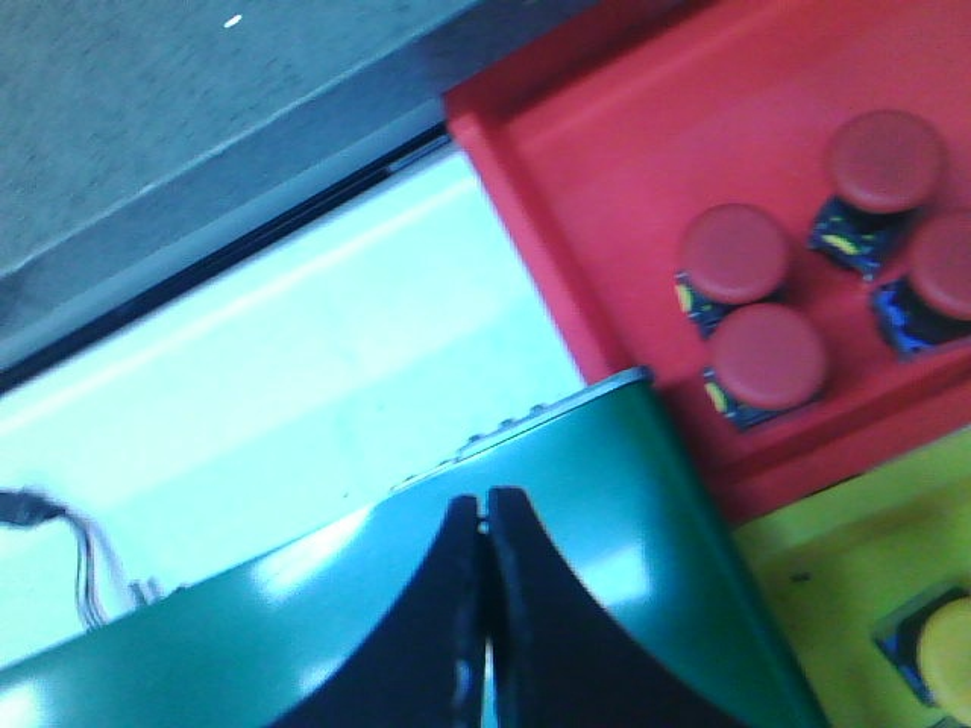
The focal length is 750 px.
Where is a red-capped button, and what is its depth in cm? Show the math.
Pixel: (769, 360)
Endpoints: (756, 304), (782, 410)
Size in pixels = sqrt((782 - 756)^2 + (410 - 304)^2) = 109 px
True size: about 3.7 cm
Depth = focal length * true size / size in pixels = 750 * 3.7 / 109 = 25.5 cm
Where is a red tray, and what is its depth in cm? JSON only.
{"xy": [631, 122], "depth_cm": 37.6}
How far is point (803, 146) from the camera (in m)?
0.346
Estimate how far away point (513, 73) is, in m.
0.365
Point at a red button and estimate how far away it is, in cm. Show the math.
Pixel: (888, 155)
Endpoints: (886, 111), (886, 213)
Size in pixels = 213 - 111 = 102 px
True size: about 3.7 cm
Depth = focal length * true size / size in pixels = 750 * 3.7 / 102 = 27.2 cm
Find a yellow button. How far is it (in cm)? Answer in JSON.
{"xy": [945, 637], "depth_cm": 22.2}
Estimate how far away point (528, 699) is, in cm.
6.4
